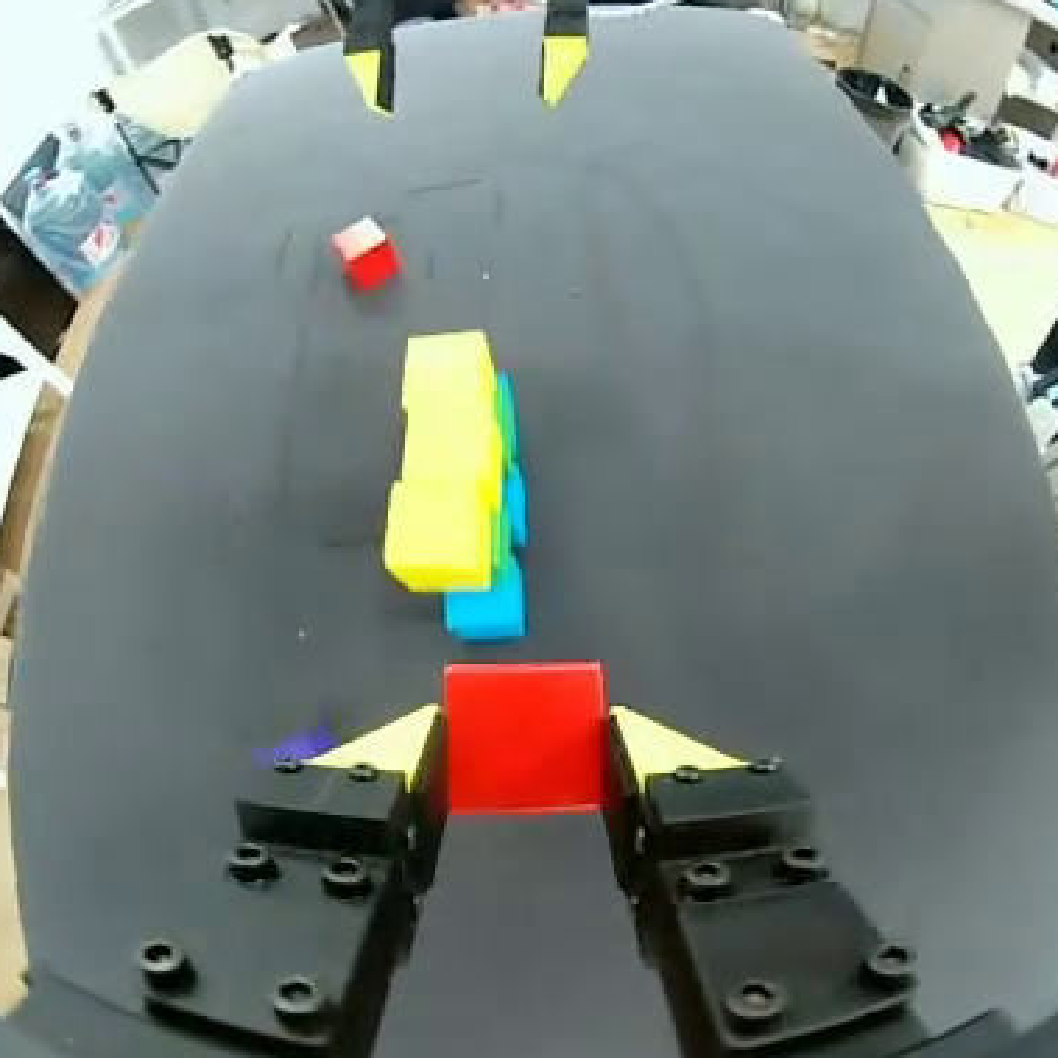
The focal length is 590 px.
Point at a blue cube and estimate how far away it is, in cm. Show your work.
Position in the image: (481, 618)
Opposite edges: (445, 598), (523, 598)
Size in pixels = 523 - 445 = 78 px
Actual size ≈ 3.3 cm
Depth = focal length · actual size / size in pixels = 590 · 3.3 / 78 = 25.0 cm
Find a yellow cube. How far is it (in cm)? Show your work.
Position in the image: (436, 523)
Opposite edges: (439, 484), (439, 590)
Size in pixels = 590 - 484 = 106 px
Actual size ≈ 3.6 cm
Depth = focal length · actual size / size in pixels = 590 · 3.6 / 106 = 20.0 cm
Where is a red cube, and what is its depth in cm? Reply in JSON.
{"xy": [364, 244], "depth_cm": 33.4}
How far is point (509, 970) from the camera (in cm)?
20.4
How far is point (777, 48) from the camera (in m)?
0.461
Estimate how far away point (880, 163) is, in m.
0.376
